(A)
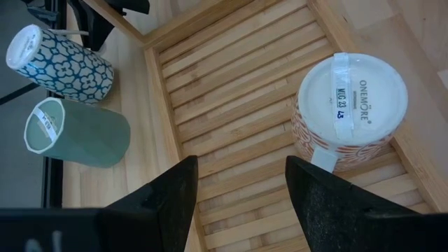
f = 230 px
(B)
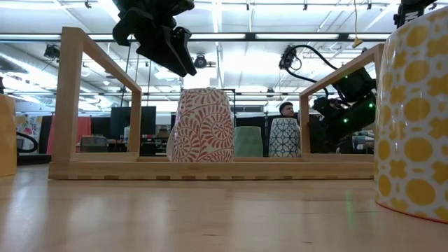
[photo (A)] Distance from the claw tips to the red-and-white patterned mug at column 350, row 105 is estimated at 9.6cm.
